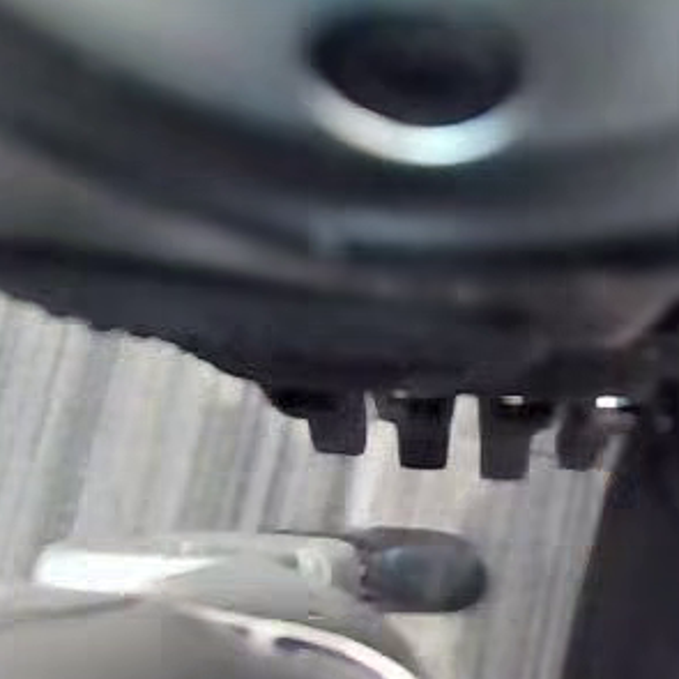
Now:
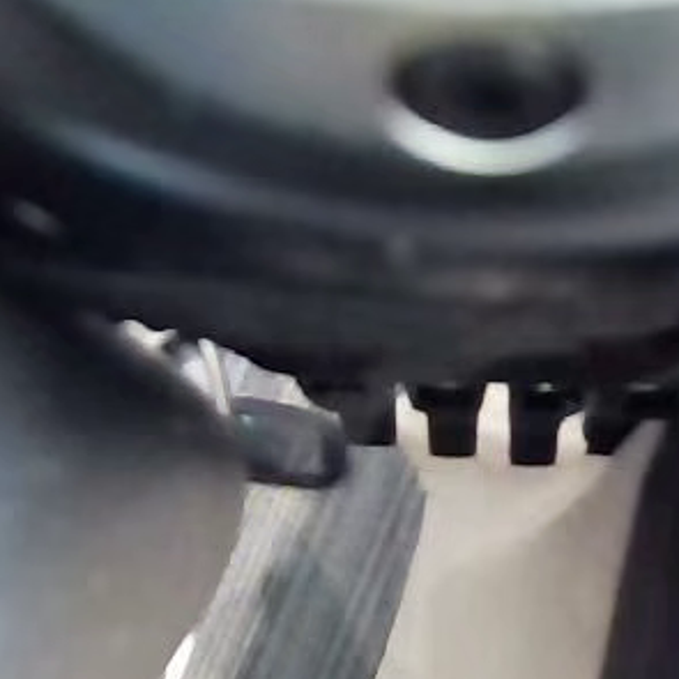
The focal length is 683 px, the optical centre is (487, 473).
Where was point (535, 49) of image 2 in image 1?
moved
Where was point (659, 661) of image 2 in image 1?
on the gripper
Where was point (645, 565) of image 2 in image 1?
on the gripper
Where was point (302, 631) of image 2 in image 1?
out of view
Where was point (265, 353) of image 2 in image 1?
on the gripper
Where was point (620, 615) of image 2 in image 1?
on the gripper
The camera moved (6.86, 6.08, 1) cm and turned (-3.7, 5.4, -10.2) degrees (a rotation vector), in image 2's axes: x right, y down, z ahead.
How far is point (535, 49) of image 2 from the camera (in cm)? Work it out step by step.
Same point in image 1: it moved, so can't triangulate
Depth by eye ≈ 4.2 cm
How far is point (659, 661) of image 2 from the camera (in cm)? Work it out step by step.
Same point in image 1: it moves with the camera, so can't triangulate
Depth by eye ≈ 6.2 cm
